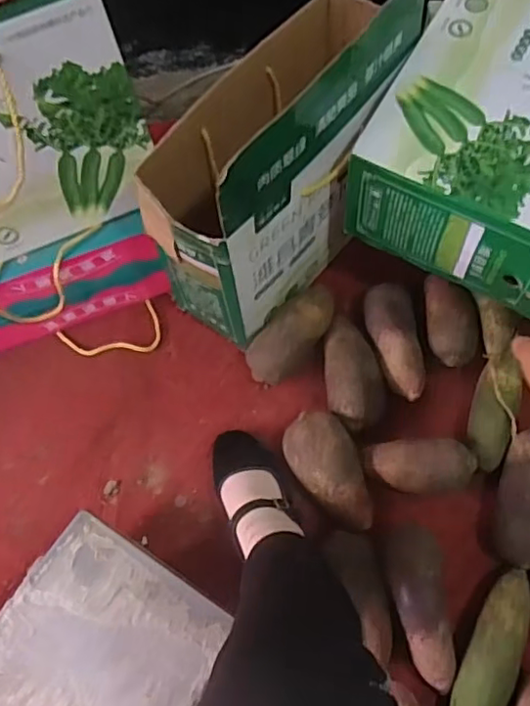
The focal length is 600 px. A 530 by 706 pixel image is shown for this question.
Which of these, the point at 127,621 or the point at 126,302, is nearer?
the point at 127,621

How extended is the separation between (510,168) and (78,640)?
0.675 meters

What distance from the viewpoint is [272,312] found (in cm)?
84.1

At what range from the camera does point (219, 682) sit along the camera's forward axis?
36.3 centimetres

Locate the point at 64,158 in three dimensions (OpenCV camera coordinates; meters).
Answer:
(-0.228, -0.219, 0.729)

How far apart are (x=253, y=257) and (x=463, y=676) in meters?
0.526

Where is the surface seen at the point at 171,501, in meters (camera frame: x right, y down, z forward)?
(-0.124, 0.198, 0.794)

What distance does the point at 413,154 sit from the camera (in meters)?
0.658

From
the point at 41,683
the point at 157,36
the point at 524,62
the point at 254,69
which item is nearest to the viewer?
the point at 41,683

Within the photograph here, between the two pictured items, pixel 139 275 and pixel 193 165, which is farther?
pixel 139 275

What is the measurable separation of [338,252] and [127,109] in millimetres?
355

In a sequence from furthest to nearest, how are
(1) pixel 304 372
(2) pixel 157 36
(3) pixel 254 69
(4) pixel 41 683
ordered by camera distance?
(2) pixel 157 36
(1) pixel 304 372
(3) pixel 254 69
(4) pixel 41 683

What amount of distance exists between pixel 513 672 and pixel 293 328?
484 millimetres

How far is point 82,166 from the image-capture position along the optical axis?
0.742 m

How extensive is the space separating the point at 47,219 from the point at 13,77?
0.190 meters

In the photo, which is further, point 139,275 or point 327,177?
point 139,275

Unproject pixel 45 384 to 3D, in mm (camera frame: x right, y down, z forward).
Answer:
(-314, 48, 882)

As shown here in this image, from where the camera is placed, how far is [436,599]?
637 millimetres

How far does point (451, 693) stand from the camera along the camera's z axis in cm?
63.1

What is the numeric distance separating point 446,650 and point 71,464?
532 millimetres

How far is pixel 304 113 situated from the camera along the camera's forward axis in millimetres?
607

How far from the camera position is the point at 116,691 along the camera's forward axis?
595 mm

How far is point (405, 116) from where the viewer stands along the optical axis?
680 mm
